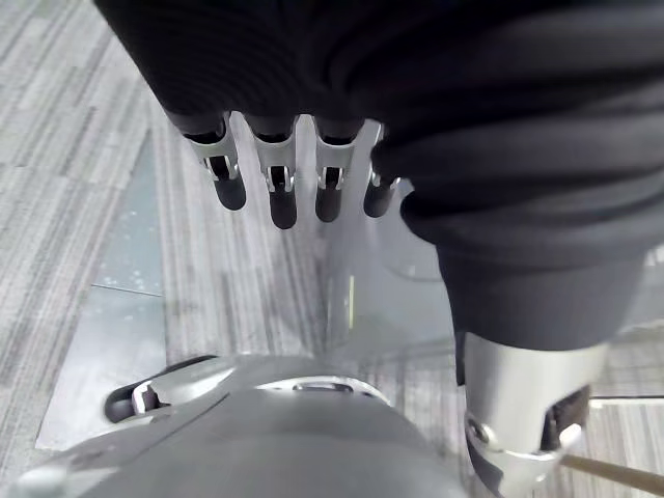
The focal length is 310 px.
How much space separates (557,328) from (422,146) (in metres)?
0.04

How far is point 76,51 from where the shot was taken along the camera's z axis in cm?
70.1

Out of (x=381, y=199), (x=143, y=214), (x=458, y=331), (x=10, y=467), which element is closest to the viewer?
(x=458, y=331)

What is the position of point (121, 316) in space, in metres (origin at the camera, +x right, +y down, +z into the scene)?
(-0.388, 0.101, 0.555)

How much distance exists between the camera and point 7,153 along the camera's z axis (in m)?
0.59

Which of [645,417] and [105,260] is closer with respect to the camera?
[105,260]

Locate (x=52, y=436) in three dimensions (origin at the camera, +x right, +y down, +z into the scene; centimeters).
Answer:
(-44.4, 27.1, 47.5)

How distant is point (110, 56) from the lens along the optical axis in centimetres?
72.3

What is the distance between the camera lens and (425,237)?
70 mm

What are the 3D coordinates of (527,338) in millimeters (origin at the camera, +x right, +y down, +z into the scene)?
(40, 17, 67)

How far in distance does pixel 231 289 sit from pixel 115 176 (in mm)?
331

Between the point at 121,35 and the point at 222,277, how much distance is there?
59.9 centimetres

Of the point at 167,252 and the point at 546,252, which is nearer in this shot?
the point at 546,252

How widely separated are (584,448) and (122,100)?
1357mm

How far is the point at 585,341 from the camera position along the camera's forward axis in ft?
0.21

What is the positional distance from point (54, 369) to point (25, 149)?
0.43 m

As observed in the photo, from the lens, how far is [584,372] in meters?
0.07

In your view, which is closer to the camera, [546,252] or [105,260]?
[546,252]

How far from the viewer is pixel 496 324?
69 mm

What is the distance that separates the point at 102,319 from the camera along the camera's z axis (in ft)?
1.79

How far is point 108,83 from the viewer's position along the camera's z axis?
69.8 centimetres

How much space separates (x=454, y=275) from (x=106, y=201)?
0.74 meters

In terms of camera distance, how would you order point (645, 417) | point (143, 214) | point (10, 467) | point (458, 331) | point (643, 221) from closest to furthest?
point (643, 221) → point (458, 331) → point (10, 467) → point (143, 214) → point (645, 417)
